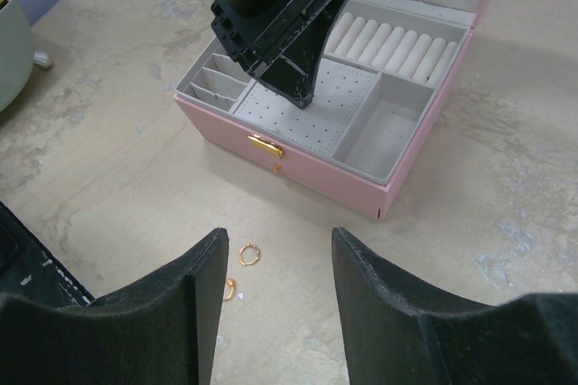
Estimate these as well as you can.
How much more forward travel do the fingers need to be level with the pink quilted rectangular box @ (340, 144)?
roughly 5.4 in
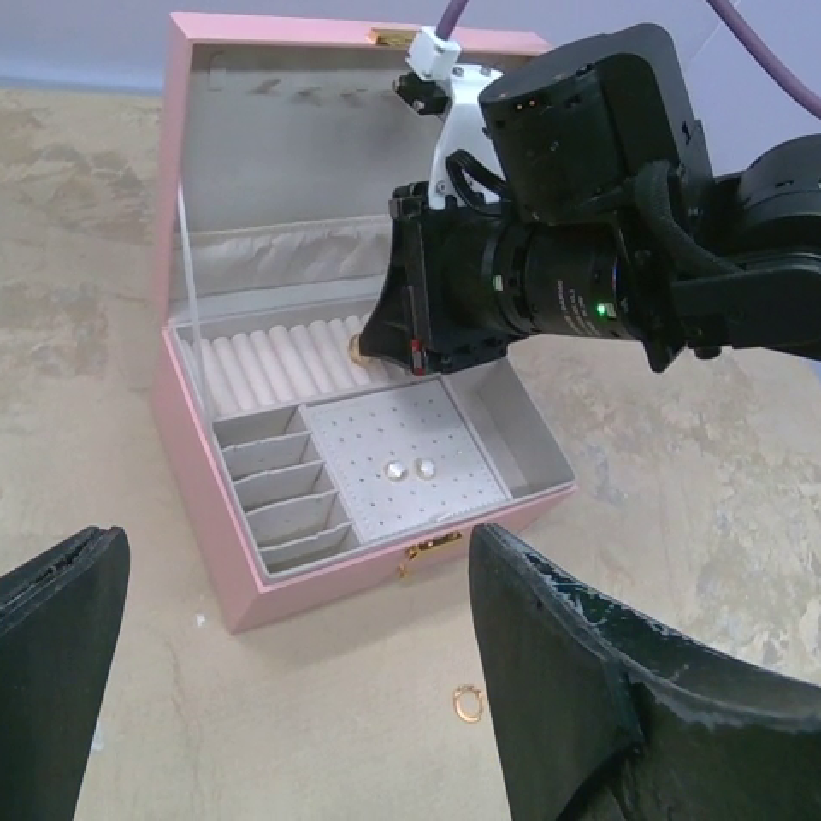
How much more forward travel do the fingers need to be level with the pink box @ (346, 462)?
roughly 7.6 in
